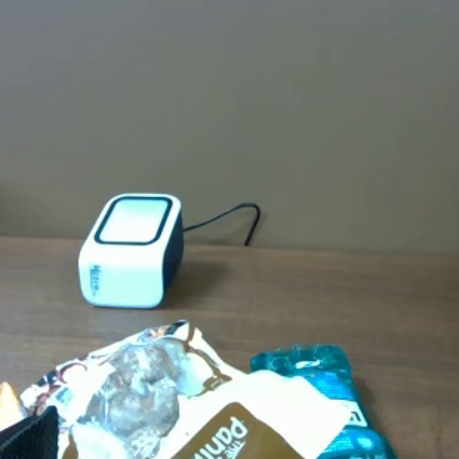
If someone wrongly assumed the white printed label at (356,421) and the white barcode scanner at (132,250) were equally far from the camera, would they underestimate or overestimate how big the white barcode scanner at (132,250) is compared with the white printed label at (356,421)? underestimate
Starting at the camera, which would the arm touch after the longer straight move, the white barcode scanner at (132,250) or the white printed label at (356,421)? the white barcode scanner
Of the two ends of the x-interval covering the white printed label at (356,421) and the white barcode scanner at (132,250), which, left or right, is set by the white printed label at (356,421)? right
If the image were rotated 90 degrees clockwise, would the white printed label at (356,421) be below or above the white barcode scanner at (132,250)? below
